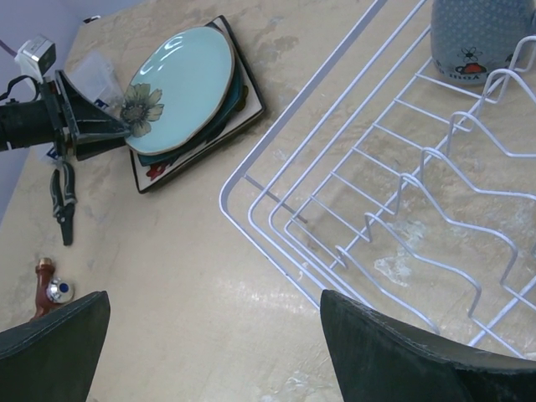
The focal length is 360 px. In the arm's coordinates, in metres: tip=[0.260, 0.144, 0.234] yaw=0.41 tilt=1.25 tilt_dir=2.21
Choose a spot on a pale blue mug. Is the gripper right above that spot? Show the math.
Pale blue mug: at (478, 27)
Where the gripper would land: (359, 337)
Offset right in the image ≈ 0.142 m
Offset up in the image ≈ 0.196 m
Image right, in the arm's axes = (cos(yaw), sin(yaw)) = (cos(0.41), sin(0.41)) = (0.917, 0.399)
Image up, in the arm's axes = (-sin(yaw), cos(yaw)) = (-0.399, 0.917)
Move = offset right · image right + offset up · image up = 0.142 · (0.917, 0.399) + 0.196 · (-0.399, 0.917) = (0.052, 0.236) m
New position = tip + move = (0.260, 0.144) + (0.052, 0.236) = (0.312, 0.380) m
Length of the move = √(0.052² + 0.236²) = 0.242 m
Lined up (within 0.02 m)? 0.242 ≥ 0.02, so no
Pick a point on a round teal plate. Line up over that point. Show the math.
Round teal plate: at (175, 94)
Where the gripper would land: (359, 337)
Offset right in the image ≈ -0.186 m
Offset up in the image ≈ 0.336 m
Image right, in the arm's axes = (cos(yaw), sin(yaw)) = (cos(0.41), sin(0.41)) = (0.917, 0.399)
Image up, in the arm's axes = (-sin(yaw), cos(yaw)) = (-0.399, 0.917)
Move = offset right · image right + offset up · image up = -0.186 · (0.917, 0.399) + 0.336 · (-0.399, 0.917) = (-0.305, 0.234) m
New position = tip + move = (0.260, 0.144) + (-0.305, 0.234) = (-0.045, 0.378) m
Length of the move = √((-0.305)² + 0.234²) = 0.384 m
Lined up already (within 0.02 m)? 0.384 ≥ 0.02, so no
